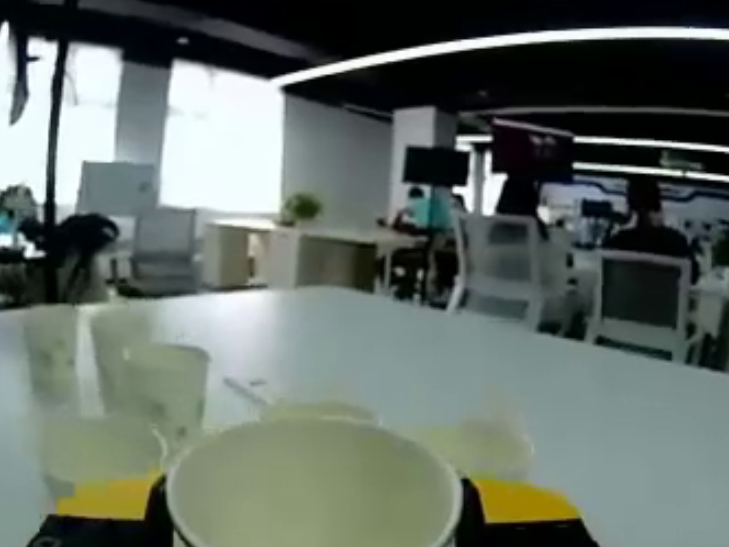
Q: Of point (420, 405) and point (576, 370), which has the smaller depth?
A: Point (420, 405)
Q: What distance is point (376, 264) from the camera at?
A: 487.8 centimetres
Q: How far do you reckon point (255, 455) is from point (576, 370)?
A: 67.4 centimetres
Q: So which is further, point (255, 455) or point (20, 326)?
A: Point (20, 326)
